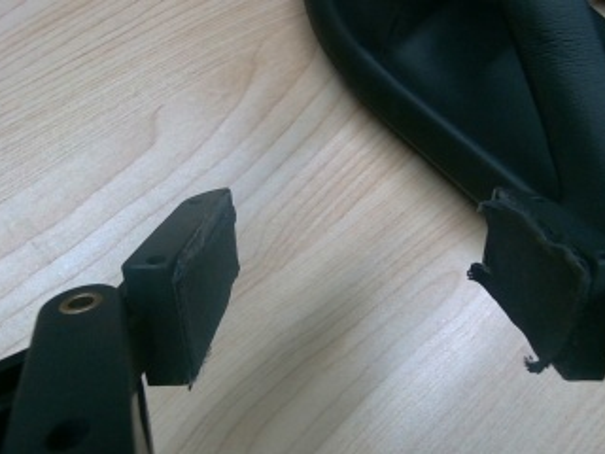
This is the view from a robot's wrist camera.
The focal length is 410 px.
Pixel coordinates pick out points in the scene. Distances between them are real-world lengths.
[request] Length of the straight line joining the spot at (568,57) and the spot at (369,140)? No need to be exact.
[reply] 0.08 metres
[request] Length of the straight line joining the spot at (568,169) and the spot at (112,142)? No need to be exact.
[reply] 0.17 metres
[request] Length of the straight line joining the spot at (445,87) and the spot at (377,176)? No need to be exact.
[reply] 0.05 metres
[request] Give me the depth of the spot at (271,86). No need to be exact.
[reply] 0.18 metres
[request] camera to the spot at (568,169) longer than camera to the spot at (369,140)? (yes/no)
[reply] no
[request] depth of the spot at (112,142)
No need to be exact.
[reply] 0.17 metres
[request] Verify: the spot at (445,87) has smaller depth from the camera than the spot at (568,57). (yes/no)
[reply] no
[request] Is distance camera to the spot at (377,176) smaller than 0.096 metres? (yes/no)
[reply] no
